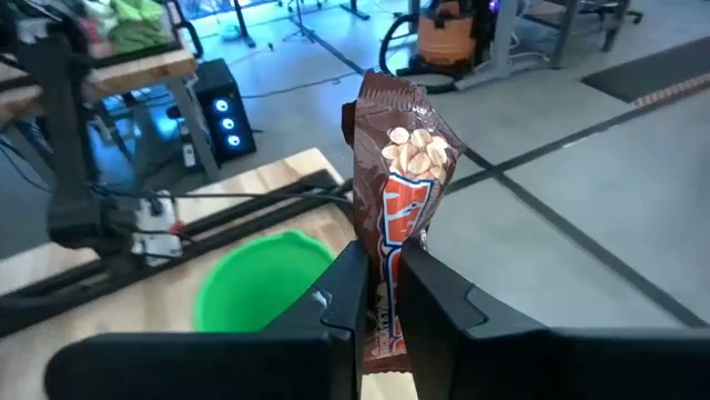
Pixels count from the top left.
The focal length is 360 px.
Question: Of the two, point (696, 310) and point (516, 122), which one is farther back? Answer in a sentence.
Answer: Point (516, 122) is farther.

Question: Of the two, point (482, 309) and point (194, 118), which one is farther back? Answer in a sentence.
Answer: Point (194, 118) is farther.

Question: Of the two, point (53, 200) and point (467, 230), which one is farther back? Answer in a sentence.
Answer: Point (467, 230) is farther.

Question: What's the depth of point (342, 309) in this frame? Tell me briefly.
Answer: Looks like 0.07 m.

